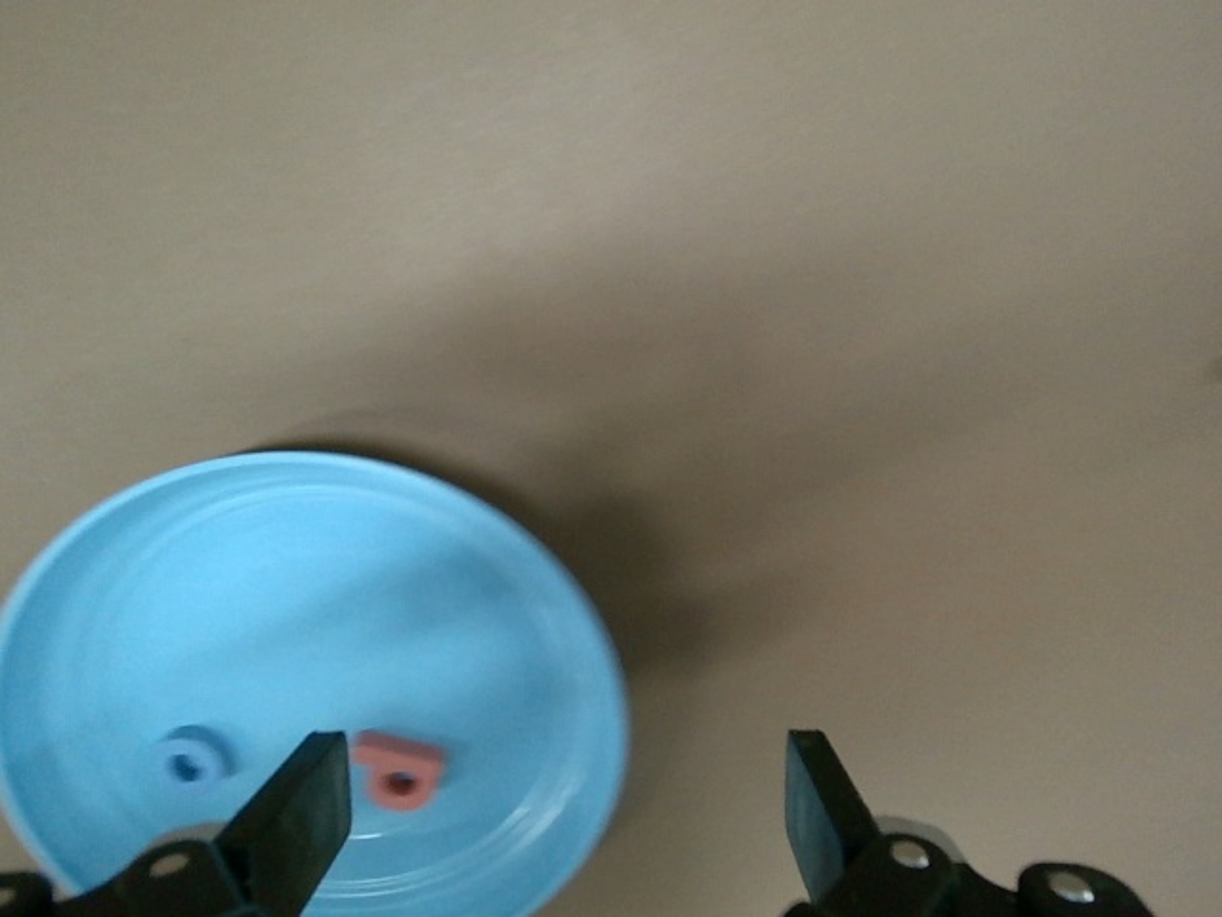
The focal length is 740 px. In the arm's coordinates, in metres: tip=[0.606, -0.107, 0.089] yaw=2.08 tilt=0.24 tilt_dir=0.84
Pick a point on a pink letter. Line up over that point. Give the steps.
Pink letter: at (398, 770)
Where the gripper would land: (565, 598)
Gap right in the picture ≈ -0.062 m
Gap up in the picture ≈ -0.070 m
Picture right, in the arm's axes = (cos(yaw), sin(yaw)) = (cos(2.08), sin(2.08)) = (-0.487, 0.873)
Picture up, in the arm's axes = (-sin(yaw), cos(yaw)) = (-0.873, -0.487)
Move = gap right · picture right + gap up · picture up = -0.062 · (-0.487, 0.873) + (-0.070) · (-0.873, -0.487) = (0.091, -0.020) m
Goal = tip + move = (0.606, -0.107) + (0.091, -0.020) = (0.697, -0.127) m
Length of the move = √(0.091² + (-0.020)²) = 0.093 m
Lined up before the move (within 0.02 m)? 0.093 ≥ 0.02, so no
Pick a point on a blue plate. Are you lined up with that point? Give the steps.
Blue plate: at (308, 575)
Where the gripper would land: (565, 598)
Gap right in the picture ≈ -0.084 m
Gap up in the picture ≈ 0.004 m
Picture right, in the arm's axes = (cos(yaw), sin(yaw)) = (cos(2.08), sin(2.08)) = (-0.487, 0.873)
Picture up, in the arm's axes = (-sin(yaw), cos(yaw)) = (-0.873, -0.487)
Move = gap right · picture right + gap up · picture up = -0.084 · (-0.487, 0.873) + 0.004 · (-0.873, -0.487) = (0.037, -0.075) m
Goal = tip + move = (0.606, -0.107) + (0.037, -0.075) = (0.643, -0.182) m
Length of the move = √(0.037² + (-0.075)²) = 0.084 m
Lined up (within 0.02 m)? 0.084 ≥ 0.02, so no
